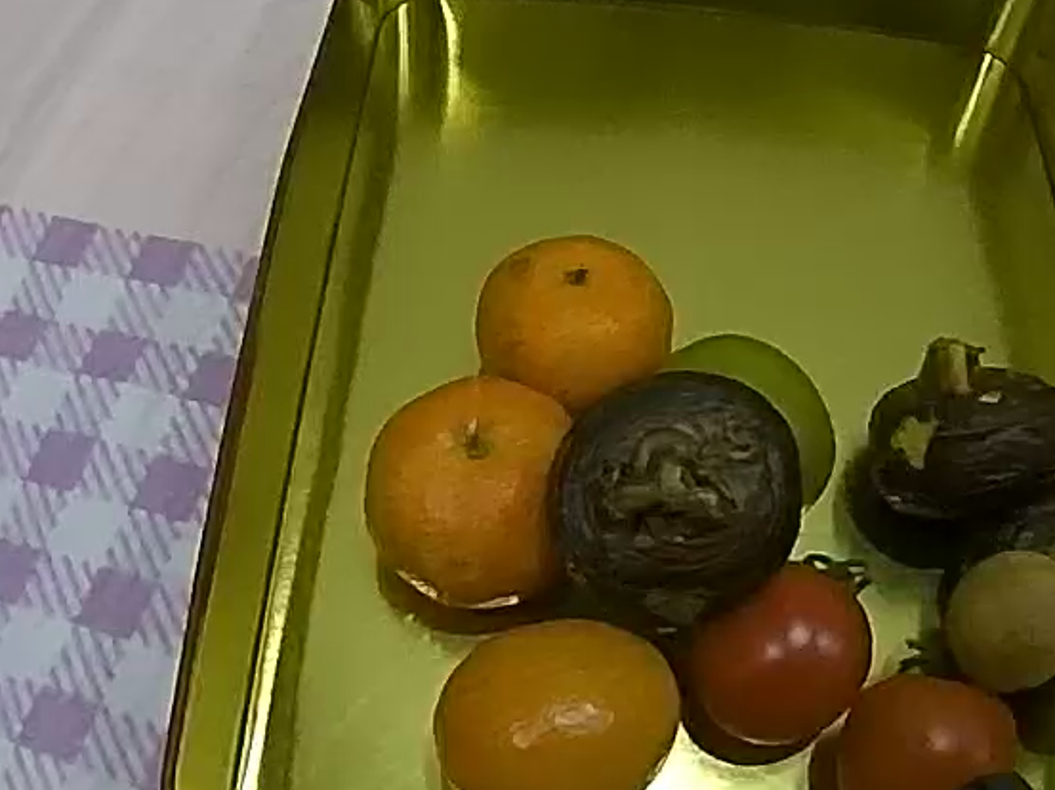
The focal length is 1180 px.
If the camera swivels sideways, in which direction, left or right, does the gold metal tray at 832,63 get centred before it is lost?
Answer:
Right.
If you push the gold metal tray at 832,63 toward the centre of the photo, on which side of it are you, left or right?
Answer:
Right.
